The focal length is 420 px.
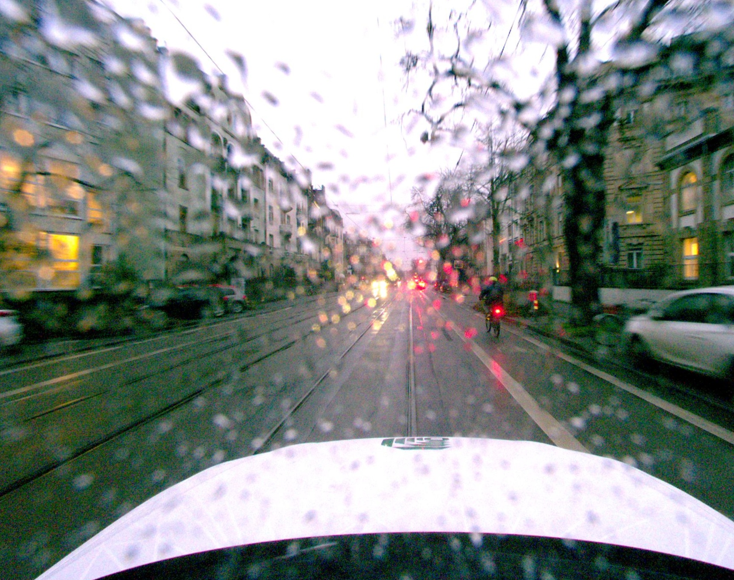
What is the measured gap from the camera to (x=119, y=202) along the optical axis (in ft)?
99.6

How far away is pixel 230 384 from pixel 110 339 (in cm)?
852

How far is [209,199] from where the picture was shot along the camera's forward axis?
36.0 m

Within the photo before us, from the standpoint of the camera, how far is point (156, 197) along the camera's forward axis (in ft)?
98.7

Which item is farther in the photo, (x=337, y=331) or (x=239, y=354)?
(x=337, y=331)

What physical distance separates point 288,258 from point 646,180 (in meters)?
40.6

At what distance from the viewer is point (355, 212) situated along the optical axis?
159 ft

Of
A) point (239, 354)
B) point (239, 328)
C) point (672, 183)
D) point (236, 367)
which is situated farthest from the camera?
point (672, 183)

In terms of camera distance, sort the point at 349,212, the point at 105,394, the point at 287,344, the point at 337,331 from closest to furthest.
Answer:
the point at 105,394 → the point at 287,344 → the point at 337,331 → the point at 349,212

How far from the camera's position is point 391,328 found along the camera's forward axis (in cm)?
1338

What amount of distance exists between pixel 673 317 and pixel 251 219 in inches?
1634

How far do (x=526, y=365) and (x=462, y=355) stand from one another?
1311mm

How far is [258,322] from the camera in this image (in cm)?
1767

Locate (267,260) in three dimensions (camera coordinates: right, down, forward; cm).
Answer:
(-1026, -313, 4490)

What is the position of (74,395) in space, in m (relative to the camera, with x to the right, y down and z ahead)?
(-4.02, 1.44, 6.28)

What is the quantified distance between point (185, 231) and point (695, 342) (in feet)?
112

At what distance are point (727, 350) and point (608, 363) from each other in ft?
8.32

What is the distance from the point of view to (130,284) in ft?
81.6

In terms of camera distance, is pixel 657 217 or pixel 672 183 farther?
pixel 657 217

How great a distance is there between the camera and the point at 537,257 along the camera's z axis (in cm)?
4629

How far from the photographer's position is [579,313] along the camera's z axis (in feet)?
35.1

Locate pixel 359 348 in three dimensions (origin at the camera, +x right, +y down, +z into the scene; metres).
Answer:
(-0.12, 1.32, 9.67)

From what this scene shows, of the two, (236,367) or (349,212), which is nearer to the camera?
(236,367)
